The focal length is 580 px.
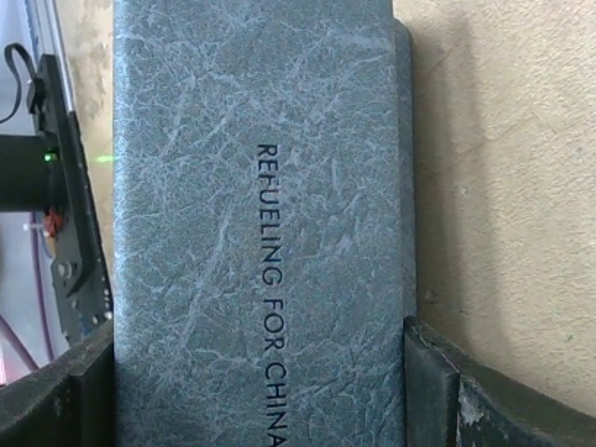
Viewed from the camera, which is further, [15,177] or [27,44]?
[27,44]

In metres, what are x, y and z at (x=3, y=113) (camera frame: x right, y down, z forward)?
(-0.354, -0.133, 0.681)

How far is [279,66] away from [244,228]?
0.121 feet

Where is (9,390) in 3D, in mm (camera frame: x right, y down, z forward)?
(-48, 28, 91)

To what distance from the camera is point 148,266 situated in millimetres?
117

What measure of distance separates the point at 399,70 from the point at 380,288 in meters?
0.06

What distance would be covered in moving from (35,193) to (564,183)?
41.2cm

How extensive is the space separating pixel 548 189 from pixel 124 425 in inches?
4.25

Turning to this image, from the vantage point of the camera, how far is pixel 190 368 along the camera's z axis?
0.12m

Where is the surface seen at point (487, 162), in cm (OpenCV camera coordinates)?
(4.8, -1.5, 15.0)

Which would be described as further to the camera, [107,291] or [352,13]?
[107,291]

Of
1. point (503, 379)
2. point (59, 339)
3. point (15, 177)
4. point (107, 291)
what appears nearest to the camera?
point (503, 379)

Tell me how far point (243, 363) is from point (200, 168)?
42mm

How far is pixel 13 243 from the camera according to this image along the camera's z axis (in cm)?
66.2

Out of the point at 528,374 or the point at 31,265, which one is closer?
the point at 528,374

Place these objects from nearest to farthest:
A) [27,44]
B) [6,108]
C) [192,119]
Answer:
[192,119] → [27,44] → [6,108]

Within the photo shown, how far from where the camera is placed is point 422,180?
0.17 meters

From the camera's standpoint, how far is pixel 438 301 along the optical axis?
0.537ft

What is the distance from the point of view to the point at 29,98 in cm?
49.3

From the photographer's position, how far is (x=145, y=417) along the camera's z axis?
0.369 ft

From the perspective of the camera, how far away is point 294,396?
120mm

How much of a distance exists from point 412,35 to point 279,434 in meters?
0.12

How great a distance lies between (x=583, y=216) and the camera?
0.426 feet
